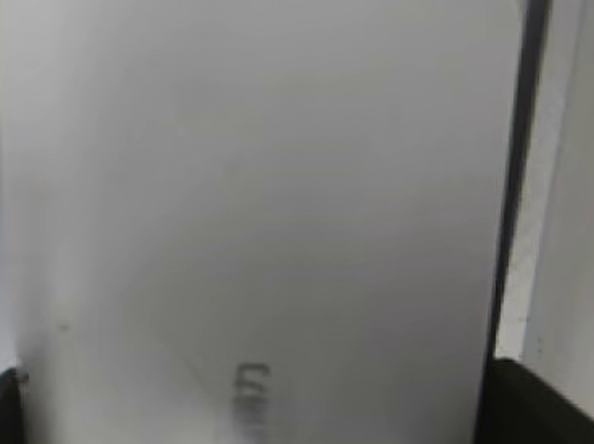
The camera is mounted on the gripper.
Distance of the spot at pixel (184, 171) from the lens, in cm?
9.1

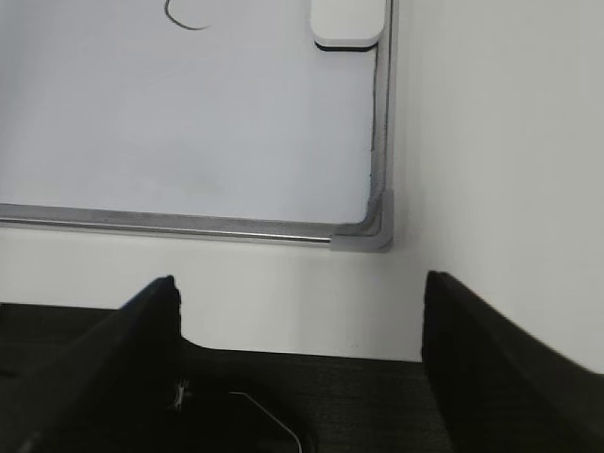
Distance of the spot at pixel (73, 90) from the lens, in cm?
40.9

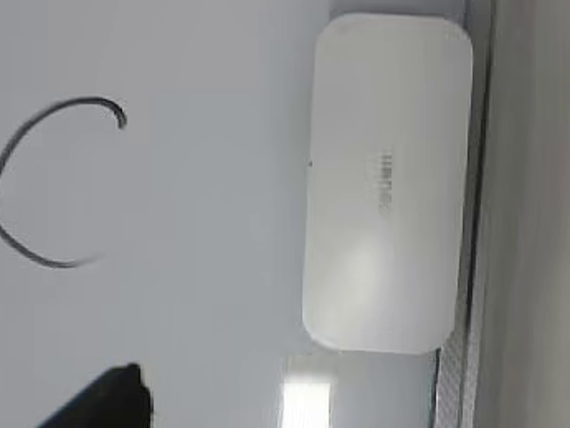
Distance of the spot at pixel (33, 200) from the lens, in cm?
35.6

